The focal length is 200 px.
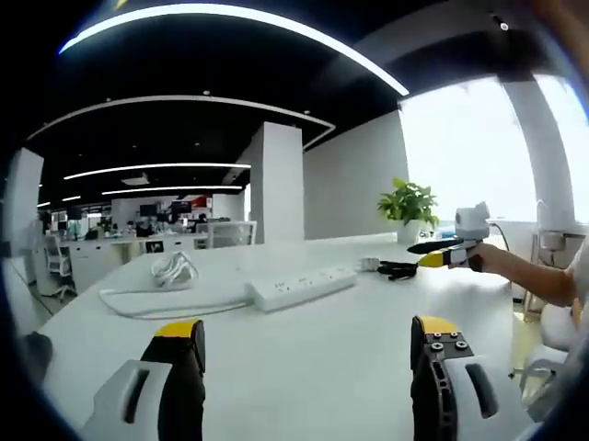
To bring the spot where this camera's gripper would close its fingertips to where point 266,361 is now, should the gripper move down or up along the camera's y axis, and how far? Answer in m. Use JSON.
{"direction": "down", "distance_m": 0.075}

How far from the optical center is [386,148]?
245.9 cm

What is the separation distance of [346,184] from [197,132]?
3.097m

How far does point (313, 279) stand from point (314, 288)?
0.90 inches

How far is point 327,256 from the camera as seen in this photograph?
0.698 metres

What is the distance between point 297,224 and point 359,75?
8.707 ft

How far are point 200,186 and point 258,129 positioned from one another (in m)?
2.784

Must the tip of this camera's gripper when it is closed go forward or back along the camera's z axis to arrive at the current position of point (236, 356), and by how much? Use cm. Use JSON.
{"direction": "forward", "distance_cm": 3.5}

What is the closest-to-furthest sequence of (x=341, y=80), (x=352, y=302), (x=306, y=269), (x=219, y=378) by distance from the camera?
(x=219, y=378), (x=352, y=302), (x=306, y=269), (x=341, y=80)

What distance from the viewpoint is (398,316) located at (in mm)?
229

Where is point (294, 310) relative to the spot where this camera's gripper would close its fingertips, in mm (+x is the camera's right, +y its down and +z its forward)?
(-12, 67, 151)

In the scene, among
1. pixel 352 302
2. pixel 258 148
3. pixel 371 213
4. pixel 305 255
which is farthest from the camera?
pixel 258 148

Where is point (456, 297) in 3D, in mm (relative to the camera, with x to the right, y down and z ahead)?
(265, 114, 248)

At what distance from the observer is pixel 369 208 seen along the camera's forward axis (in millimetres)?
2813

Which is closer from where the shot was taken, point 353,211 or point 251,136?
point 353,211

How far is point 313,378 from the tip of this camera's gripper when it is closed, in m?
0.077

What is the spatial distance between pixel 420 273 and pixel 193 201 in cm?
541.7

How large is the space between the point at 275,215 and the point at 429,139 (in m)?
2.666

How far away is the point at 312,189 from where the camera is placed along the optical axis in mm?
3955

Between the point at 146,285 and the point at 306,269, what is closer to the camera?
the point at 146,285

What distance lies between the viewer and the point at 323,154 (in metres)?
3.602

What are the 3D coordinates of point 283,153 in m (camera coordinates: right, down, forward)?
(-0.347, -1.383, 3.250)

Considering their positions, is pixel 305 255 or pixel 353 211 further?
pixel 353 211

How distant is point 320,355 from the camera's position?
0.168 meters

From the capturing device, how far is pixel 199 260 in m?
0.643

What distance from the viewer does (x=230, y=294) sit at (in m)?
0.333

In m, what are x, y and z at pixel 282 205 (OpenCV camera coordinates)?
(-0.369, -0.457, 3.322)
